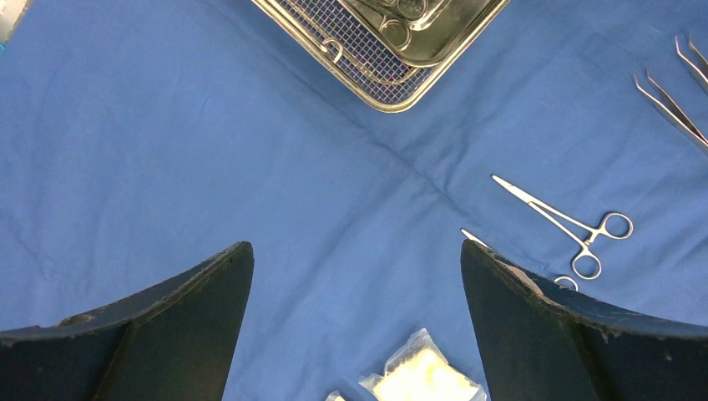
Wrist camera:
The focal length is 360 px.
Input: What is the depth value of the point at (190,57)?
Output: I'd estimate 33.5 centimetres.
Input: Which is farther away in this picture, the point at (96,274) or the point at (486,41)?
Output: The point at (96,274), by depth.
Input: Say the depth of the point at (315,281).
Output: About 36.6 centimetres from the camera.
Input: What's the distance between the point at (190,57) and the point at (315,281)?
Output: Around 24.6 centimetres.
